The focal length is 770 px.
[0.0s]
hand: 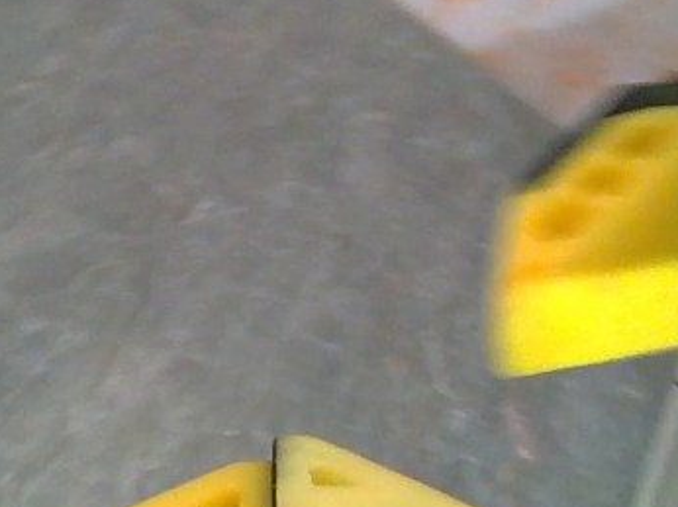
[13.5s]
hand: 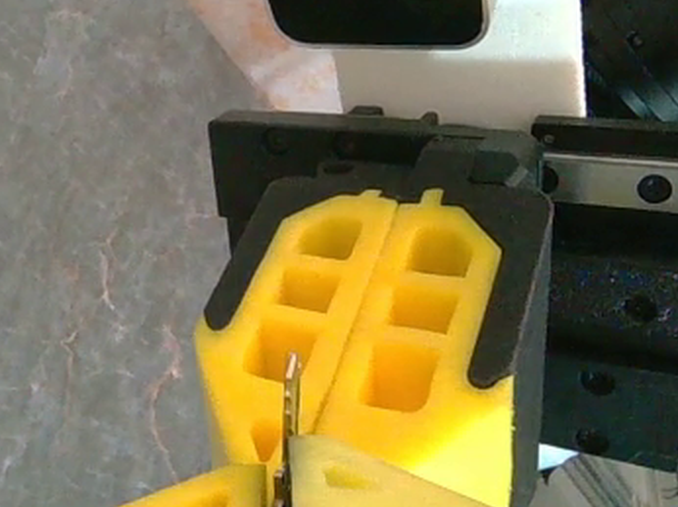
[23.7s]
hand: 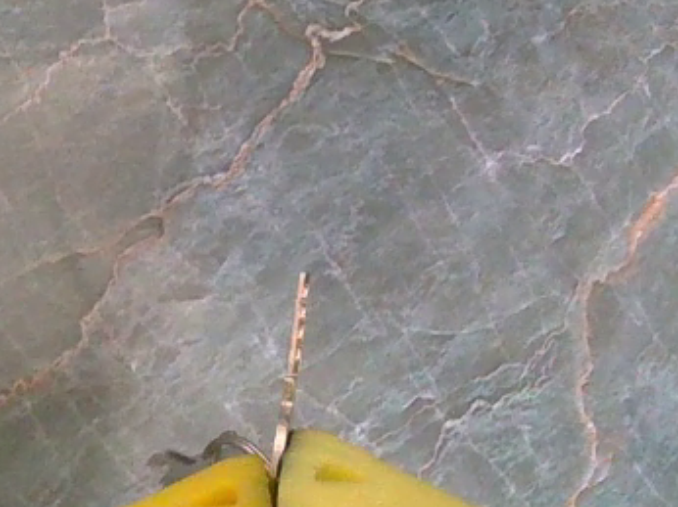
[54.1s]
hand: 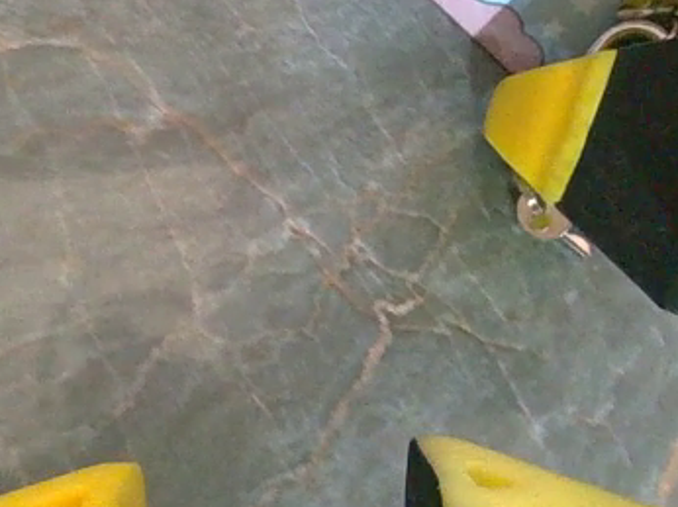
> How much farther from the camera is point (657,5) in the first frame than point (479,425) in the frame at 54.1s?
48.9 centimeters
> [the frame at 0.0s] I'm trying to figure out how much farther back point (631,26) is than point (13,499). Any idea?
33.4 centimeters
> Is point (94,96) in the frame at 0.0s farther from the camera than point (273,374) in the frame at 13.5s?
yes
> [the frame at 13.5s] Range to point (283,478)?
8.4 centimeters
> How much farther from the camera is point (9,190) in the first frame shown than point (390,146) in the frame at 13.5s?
30.0 centimeters
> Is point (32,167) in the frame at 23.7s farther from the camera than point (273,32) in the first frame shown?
no
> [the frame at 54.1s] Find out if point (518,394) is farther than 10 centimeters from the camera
yes
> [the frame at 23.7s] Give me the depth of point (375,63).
17.4 centimeters
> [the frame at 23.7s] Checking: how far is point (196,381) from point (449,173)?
7.7 centimeters
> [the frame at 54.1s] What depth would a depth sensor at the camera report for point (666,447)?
22.8 centimeters
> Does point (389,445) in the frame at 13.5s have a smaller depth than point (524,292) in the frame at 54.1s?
yes
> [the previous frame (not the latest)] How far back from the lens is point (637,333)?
21.0 centimeters
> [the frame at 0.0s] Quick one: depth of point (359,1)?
73.4 centimeters
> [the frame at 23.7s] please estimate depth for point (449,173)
18.3 centimeters
